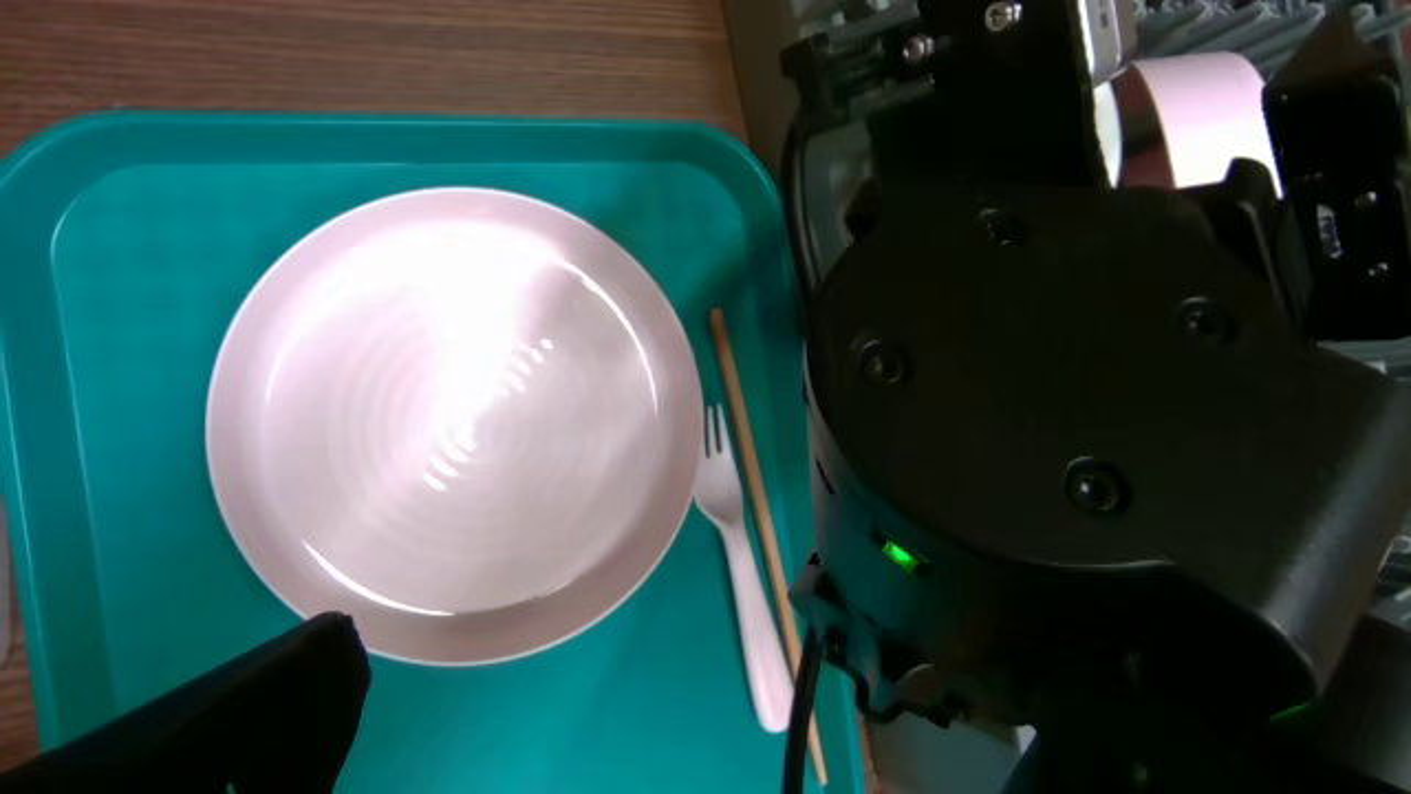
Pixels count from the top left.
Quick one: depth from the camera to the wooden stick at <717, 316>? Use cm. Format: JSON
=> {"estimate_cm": 34.0}
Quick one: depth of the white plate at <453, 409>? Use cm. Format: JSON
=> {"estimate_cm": 29.1}
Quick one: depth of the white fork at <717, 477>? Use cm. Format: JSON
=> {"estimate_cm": 33.2}
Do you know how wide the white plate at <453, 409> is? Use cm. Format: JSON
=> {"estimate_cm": 18.4}
